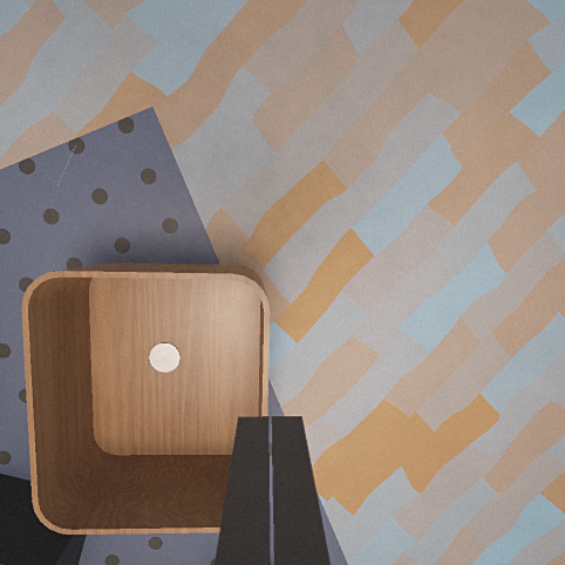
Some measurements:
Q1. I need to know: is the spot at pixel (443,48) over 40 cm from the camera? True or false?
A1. False

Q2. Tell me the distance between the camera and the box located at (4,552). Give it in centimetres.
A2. 23.3 cm

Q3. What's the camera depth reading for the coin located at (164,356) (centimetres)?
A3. 28.8 cm

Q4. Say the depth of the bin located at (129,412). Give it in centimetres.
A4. 29.3 cm

